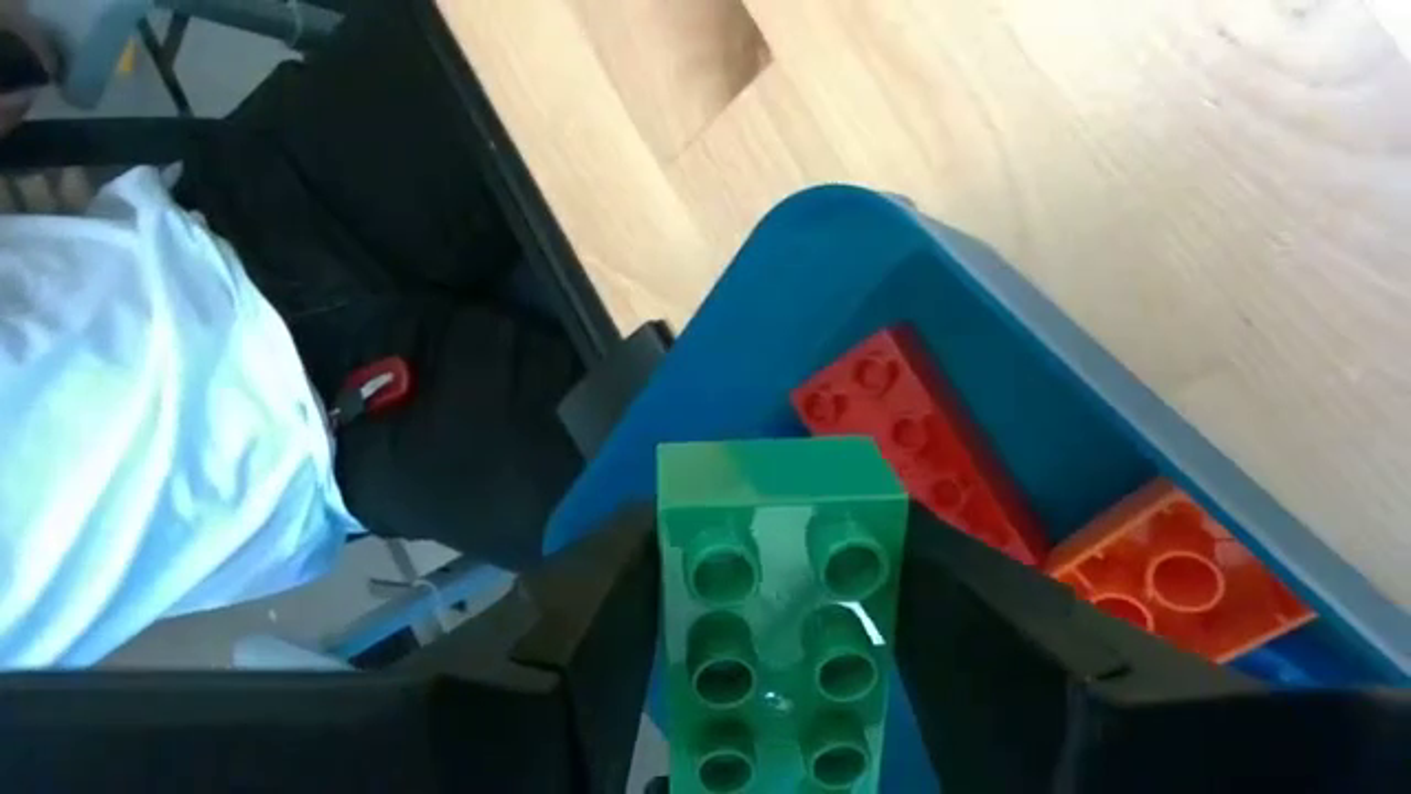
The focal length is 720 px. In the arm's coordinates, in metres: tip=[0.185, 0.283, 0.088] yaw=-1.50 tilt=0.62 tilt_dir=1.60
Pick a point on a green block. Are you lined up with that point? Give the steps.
Green block: at (781, 510)
Spot straight below the gripper: (776, 522)
Error right in the picture ≈ 0.009 m
Error up in the picture ≈ 0.010 m
Picture right, in the arm's axes = (cos(yaw), sin(yaw)) = (cos(-1.50), sin(-1.50)) = (0.071, -0.997)
Picture up, in the arm's axes = (-sin(yaw), cos(yaw)) = (0.997, 0.071)
Move = error right · picture right + error up · picture up = 0.009 · (0.071, -0.997) + 0.010 · (0.997, 0.071) = (0.011, -0.008) m
Goal = tip + move = (0.185, 0.283) + (0.011, -0.008) = (0.196, 0.275) m
Distance to move = √(0.011² + (-0.008)²) = 0.014 m
Lined up (within 0.02 m)? 0.014 < 0.02, so yes
